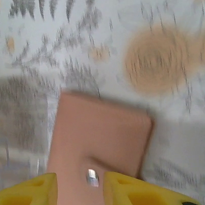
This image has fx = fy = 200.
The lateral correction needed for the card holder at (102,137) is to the right.
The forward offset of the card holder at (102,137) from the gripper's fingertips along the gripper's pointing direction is 0.049 meters.
